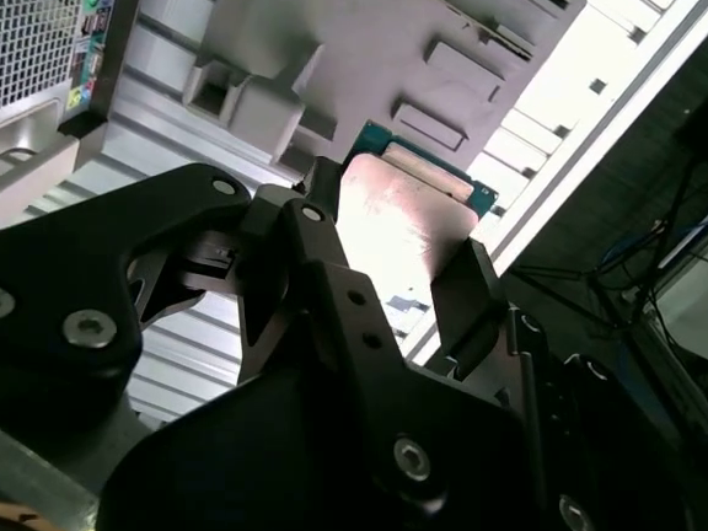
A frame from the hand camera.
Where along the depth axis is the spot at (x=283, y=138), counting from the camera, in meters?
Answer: 0.232 meters
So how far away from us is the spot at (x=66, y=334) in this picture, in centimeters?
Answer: 6.3 centimeters
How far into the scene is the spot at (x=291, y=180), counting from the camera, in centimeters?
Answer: 40.4 centimeters
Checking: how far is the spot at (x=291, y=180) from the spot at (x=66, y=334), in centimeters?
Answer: 35.0 centimeters
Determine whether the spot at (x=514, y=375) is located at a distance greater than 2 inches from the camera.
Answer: Yes
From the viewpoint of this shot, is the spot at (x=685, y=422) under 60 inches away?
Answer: Yes
